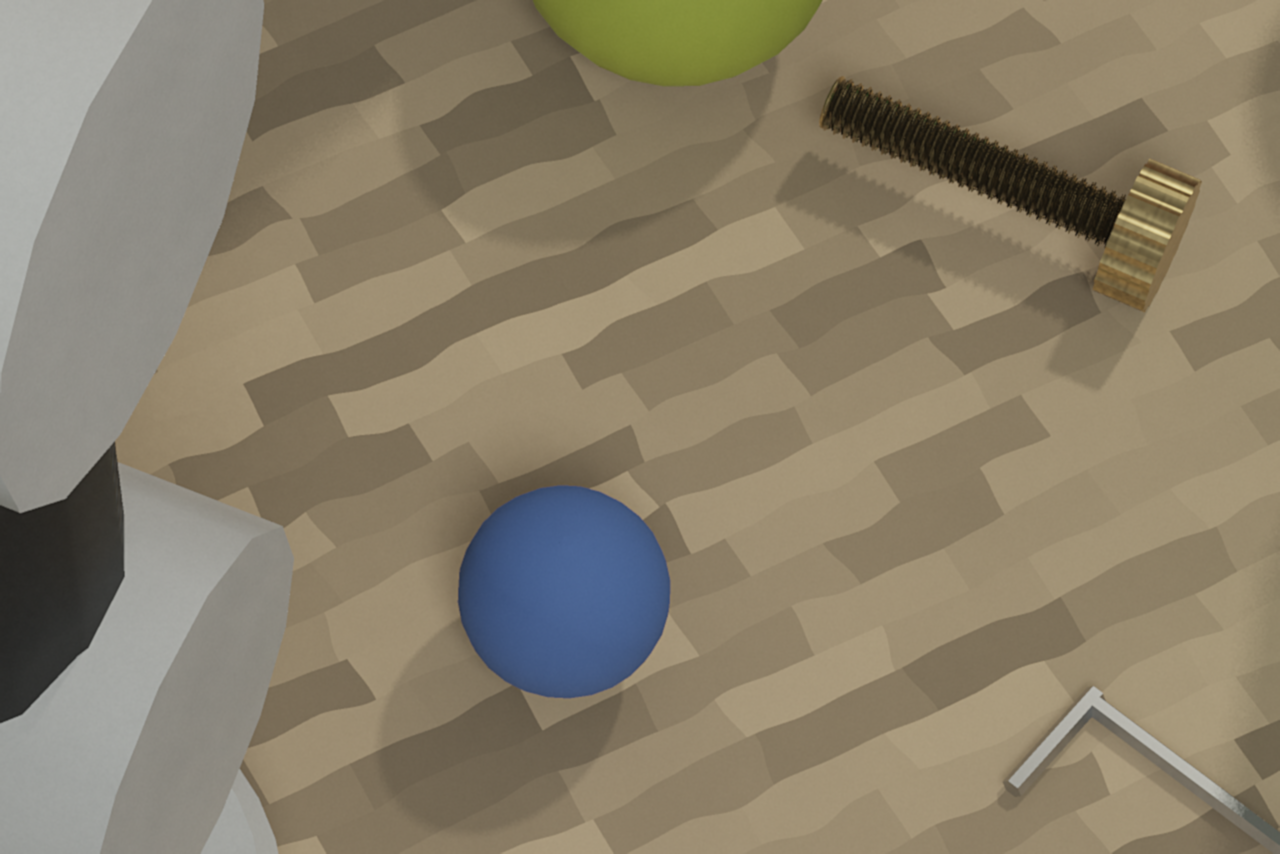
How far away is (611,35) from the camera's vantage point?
2.762 feet

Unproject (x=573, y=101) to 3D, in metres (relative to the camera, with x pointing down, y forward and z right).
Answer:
(-0.067, 0.874, -0.014)

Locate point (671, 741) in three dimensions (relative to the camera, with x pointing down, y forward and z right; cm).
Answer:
(5.9, 80.1, 0.6)

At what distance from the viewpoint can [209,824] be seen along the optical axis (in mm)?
684

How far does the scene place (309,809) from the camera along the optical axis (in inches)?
31.09

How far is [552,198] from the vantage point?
2.826 ft

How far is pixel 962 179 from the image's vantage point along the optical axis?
33.58 inches

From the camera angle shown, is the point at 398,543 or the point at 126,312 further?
the point at 398,543

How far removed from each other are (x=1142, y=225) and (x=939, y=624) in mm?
89

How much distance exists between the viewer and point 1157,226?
2.734ft

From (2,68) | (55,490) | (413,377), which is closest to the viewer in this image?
(2,68)

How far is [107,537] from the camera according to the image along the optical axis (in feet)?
2.000

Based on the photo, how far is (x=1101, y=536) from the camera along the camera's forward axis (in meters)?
0.828

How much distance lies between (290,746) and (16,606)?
8.15 inches

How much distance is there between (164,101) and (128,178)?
11 millimetres

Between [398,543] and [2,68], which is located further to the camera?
[398,543]

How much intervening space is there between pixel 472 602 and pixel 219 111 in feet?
0.837

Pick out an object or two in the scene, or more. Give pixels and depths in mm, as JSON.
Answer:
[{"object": "ball", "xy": [564, 592], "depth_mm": 773}]
